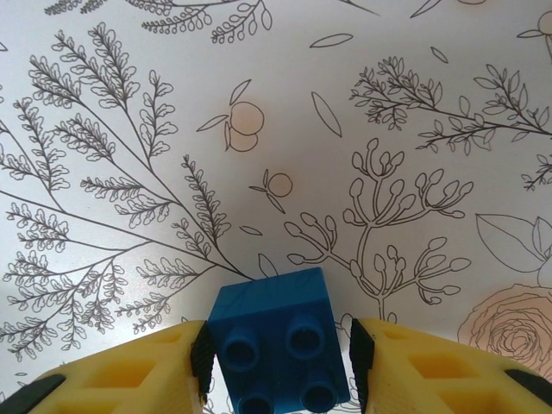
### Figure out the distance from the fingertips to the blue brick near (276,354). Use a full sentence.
The distance separating the blue brick near (276,354) from the fingertips is 8 mm.

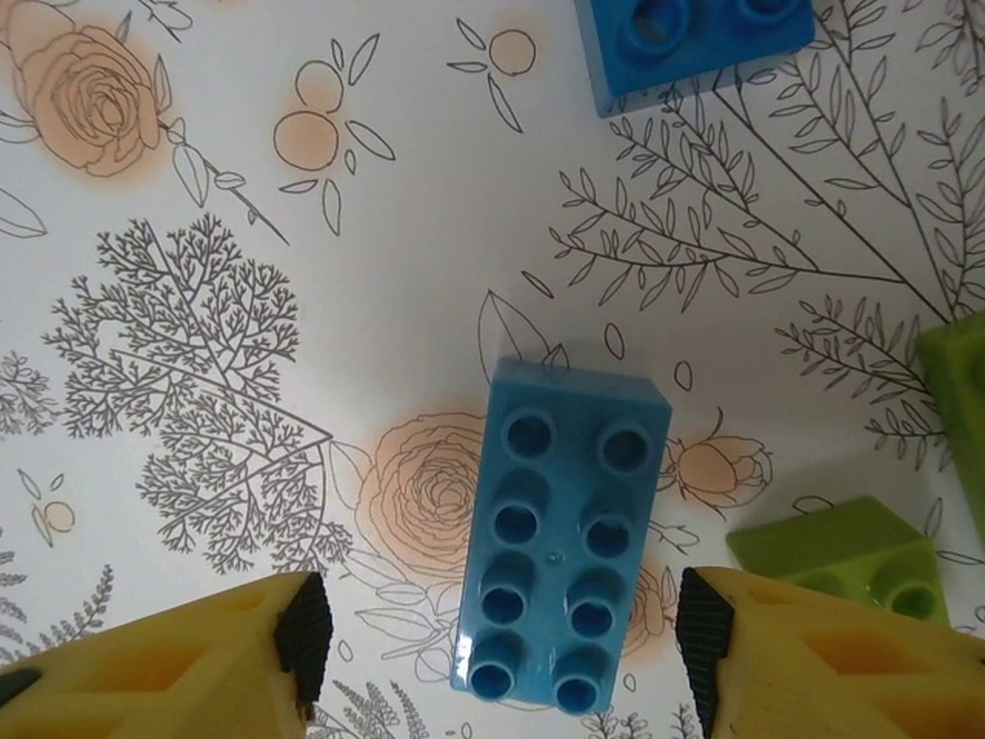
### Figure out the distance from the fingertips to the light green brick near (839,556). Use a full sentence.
The distance separating the light green brick near (839,556) from the fingertips is 63 mm.

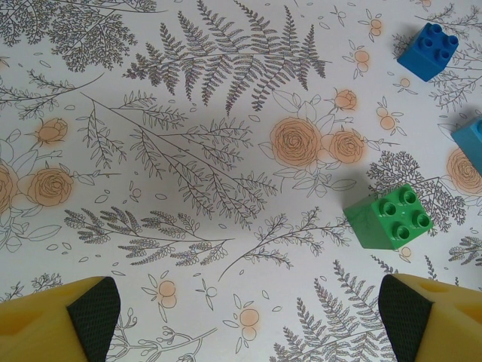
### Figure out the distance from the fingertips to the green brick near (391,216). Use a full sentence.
The distance separating the green brick near (391,216) from the fingertips is 122 mm.

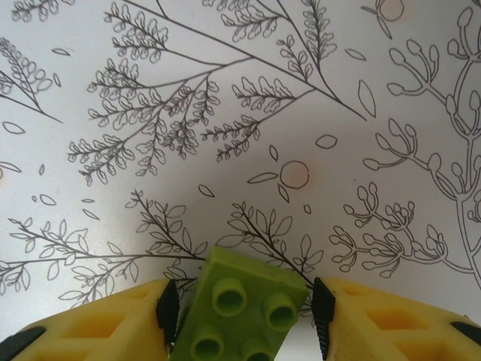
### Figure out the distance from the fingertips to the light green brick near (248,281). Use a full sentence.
The distance separating the light green brick near (248,281) from the fingertips is 11 mm.

